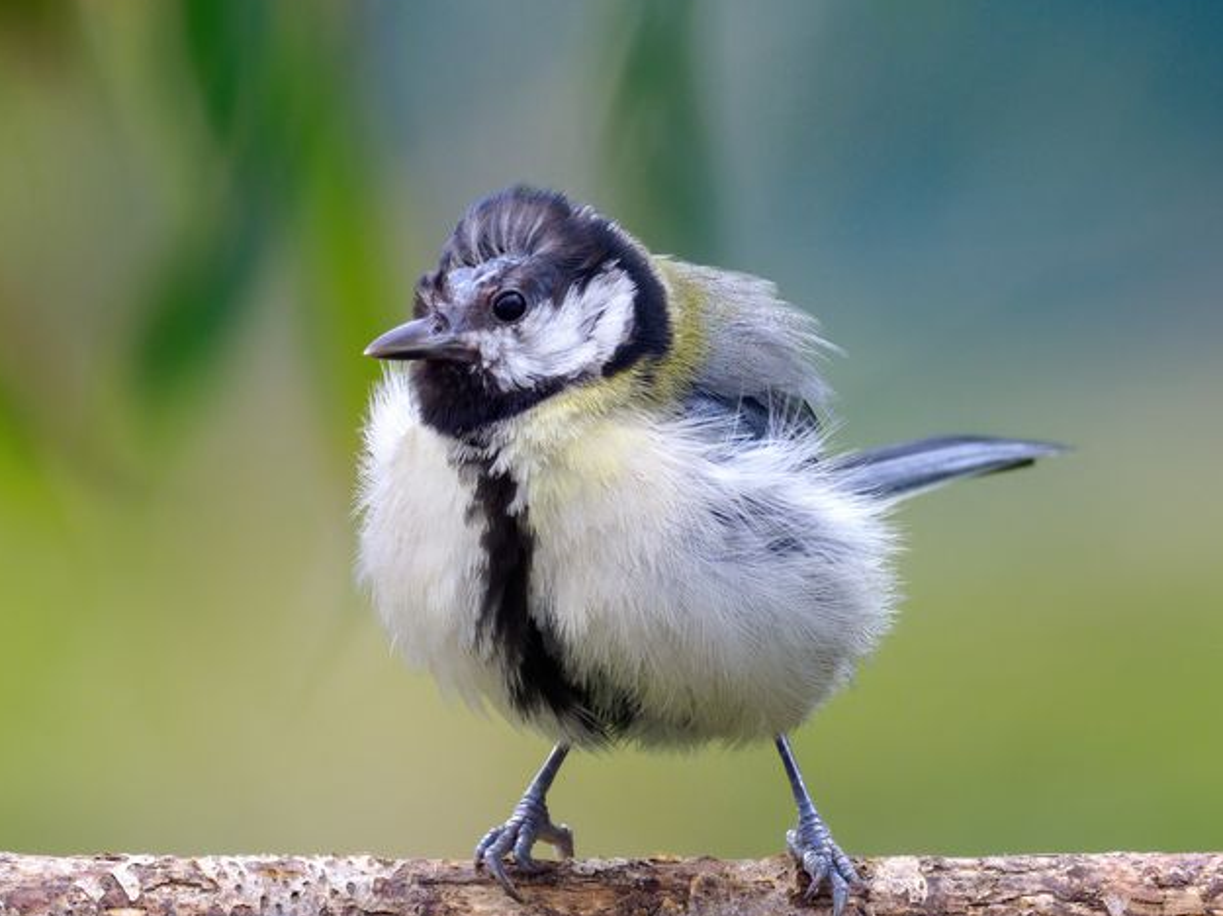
Operator: narrower than 30 millimetres, the perched bird at (629, 503)? Write 1 for yes and 0 for no.
Robot: 0
